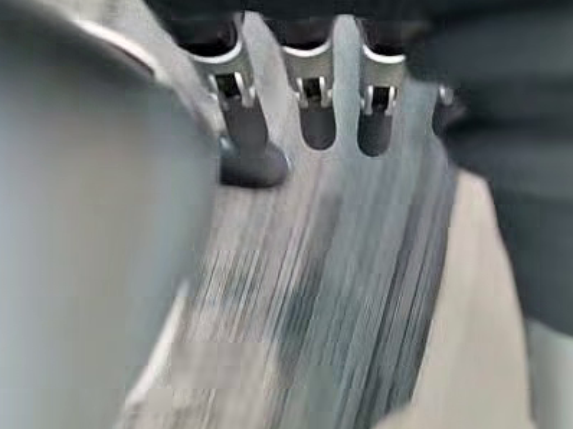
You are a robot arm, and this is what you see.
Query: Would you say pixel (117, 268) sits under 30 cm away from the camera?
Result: Yes
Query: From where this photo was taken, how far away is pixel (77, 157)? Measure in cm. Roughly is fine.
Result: 18 cm
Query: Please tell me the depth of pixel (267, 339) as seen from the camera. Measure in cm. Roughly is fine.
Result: 61 cm
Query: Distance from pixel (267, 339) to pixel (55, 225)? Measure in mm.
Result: 481 mm
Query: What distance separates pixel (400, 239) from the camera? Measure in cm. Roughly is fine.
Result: 61 cm
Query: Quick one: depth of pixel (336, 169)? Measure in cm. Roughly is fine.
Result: 61 cm
